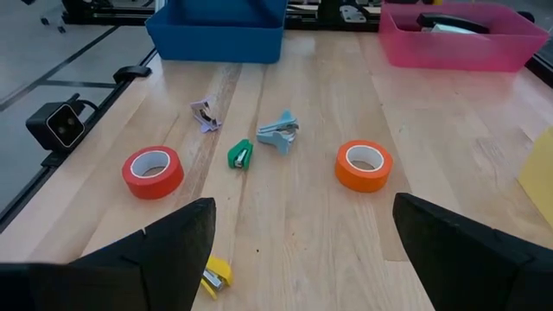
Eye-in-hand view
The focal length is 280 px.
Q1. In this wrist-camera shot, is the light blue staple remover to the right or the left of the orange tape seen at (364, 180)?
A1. Left

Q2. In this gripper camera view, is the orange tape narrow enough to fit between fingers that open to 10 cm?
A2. Yes

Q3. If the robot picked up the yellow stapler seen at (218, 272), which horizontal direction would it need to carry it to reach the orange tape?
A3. Right

